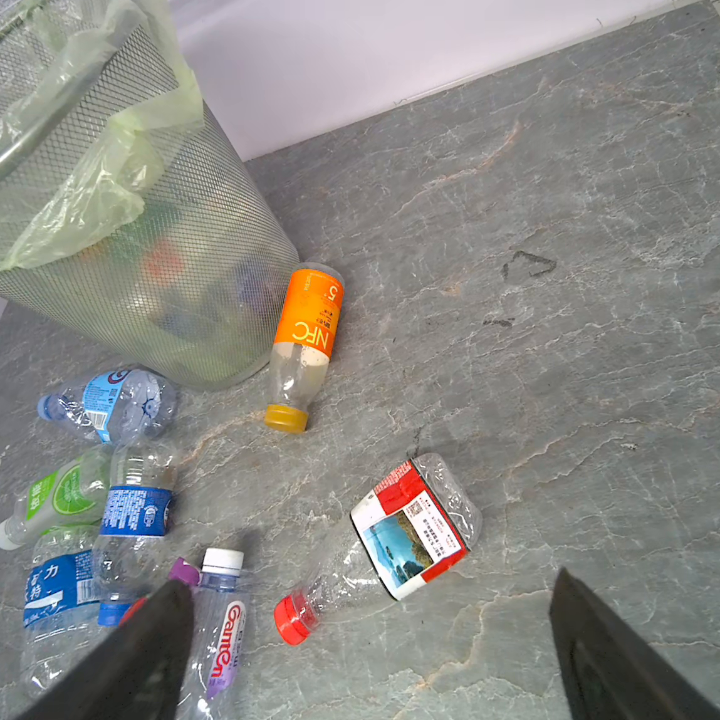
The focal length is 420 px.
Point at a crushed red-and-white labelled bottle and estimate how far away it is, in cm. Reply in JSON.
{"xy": [412, 528], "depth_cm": 31.3}
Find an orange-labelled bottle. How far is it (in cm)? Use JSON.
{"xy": [308, 324], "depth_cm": 41.1}
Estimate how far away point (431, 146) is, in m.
0.531
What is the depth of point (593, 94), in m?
0.473
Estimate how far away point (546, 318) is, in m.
0.384
